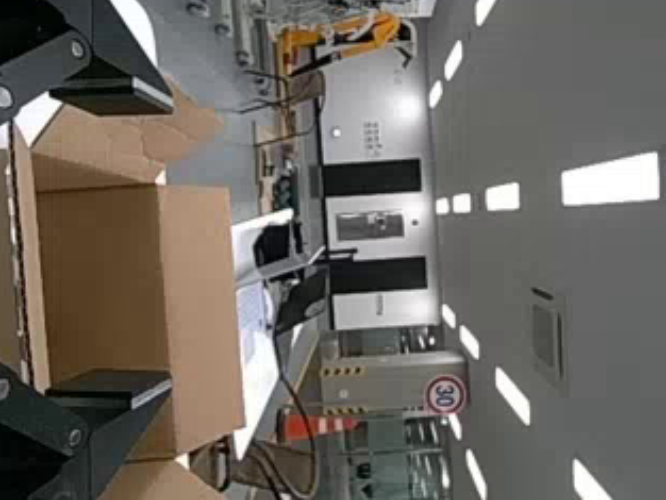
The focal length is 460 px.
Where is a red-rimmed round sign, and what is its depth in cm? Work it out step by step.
Location: (447, 390)
Edges: (426, 394), (467, 394)
Span in pixels = 467 - 426 = 41 px
Physical span ≈ 46.6 cm
Depth = focal length × physical span / span in pixels = 460 × 46.6 / 41 = 522.8 cm
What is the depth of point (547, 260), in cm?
420.1
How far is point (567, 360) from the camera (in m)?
3.946
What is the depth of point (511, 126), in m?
4.942
